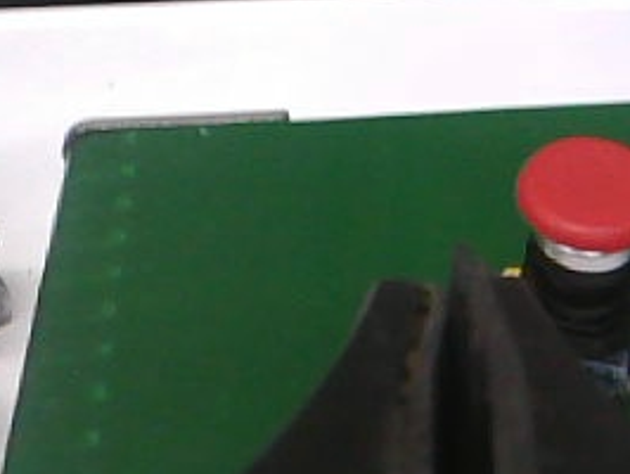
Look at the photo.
In this photo, of the surface at x=98, y=1 and the surface at x=465, y=167, the one closer to the camera is the surface at x=465, y=167.
In this photo, of the surface at x=240, y=138 and the surface at x=188, y=62, the one closer to the camera is the surface at x=240, y=138.
The surface at x=285, y=375 appears at a camera distance of 351 mm.
